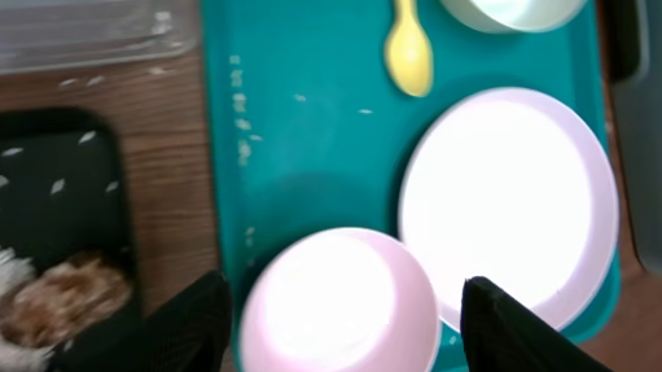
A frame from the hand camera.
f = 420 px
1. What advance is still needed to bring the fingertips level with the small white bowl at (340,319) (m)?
approximately 0.127 m
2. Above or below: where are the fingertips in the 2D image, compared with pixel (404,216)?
below
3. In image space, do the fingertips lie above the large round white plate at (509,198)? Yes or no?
no
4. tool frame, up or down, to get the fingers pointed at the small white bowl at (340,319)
down
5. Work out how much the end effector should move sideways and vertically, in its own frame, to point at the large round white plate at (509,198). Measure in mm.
126 mm to the right, 110 mm down
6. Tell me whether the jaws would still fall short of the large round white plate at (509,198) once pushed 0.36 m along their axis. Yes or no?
no
